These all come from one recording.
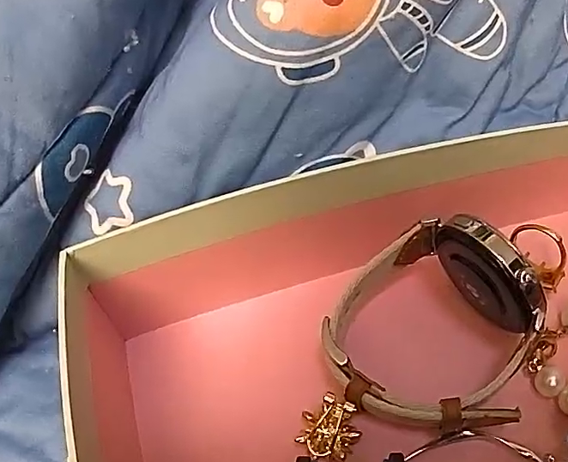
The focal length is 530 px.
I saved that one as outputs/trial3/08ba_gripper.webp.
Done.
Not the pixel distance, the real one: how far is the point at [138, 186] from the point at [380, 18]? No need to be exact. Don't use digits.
ten centimetres

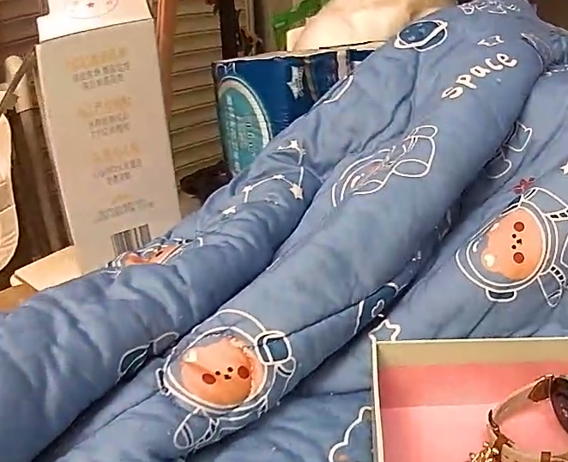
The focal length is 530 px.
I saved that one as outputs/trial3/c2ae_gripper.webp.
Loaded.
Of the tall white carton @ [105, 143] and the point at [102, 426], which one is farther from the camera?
the tall white carton @ [105, 143]

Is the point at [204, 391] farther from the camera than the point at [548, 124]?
no

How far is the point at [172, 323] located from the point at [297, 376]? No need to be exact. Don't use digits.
eight centimetres

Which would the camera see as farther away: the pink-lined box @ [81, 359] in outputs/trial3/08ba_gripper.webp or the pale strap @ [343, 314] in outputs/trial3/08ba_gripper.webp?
the pale strap

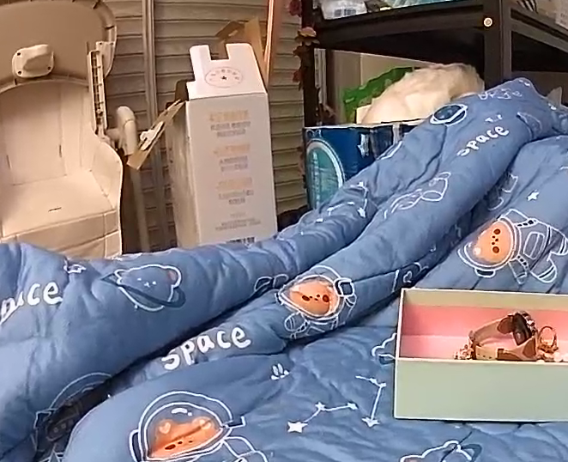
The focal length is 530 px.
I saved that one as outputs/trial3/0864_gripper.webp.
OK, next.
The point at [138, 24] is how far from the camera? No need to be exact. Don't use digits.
one hundred fifty-three centimetres

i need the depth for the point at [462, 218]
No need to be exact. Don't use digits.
fifty-nine centimetres

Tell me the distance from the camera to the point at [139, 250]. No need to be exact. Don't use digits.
one hundred forty-one centimetres

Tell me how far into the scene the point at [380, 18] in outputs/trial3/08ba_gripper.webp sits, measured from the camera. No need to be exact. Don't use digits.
sixteen centimetres

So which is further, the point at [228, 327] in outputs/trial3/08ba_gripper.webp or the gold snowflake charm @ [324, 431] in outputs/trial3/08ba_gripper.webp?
the point at [228, 327] in outputs/trial3/08ba_gripper.webp

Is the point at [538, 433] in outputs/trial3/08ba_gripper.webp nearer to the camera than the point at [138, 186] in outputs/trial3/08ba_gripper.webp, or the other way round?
the point at [538, 433] in outputs/trial3/08ba_gripper.webp

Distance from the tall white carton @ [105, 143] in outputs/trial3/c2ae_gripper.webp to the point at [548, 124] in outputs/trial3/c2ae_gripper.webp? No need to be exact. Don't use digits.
thirty-nine centimetres

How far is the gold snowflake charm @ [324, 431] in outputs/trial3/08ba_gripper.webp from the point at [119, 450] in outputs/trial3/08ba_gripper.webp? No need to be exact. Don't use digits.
six centimetres

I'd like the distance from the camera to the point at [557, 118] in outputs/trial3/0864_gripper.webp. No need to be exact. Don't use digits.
eighty centimetres

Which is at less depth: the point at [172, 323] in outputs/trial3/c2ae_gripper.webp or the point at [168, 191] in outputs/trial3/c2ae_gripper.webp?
the point at [172, 323] in outputs/trial3/c2ae_gripper.webp

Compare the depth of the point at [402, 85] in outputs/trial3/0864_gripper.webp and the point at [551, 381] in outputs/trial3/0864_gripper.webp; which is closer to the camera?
the point at [551, 381] in outputs/trial3/0864_gripper.webp

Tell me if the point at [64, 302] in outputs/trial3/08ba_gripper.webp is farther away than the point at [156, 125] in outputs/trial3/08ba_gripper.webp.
no

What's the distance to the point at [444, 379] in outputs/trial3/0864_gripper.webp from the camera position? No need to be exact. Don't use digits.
thirty-four centimetres

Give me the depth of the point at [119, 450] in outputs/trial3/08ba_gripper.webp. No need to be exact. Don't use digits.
thirteen centimetres

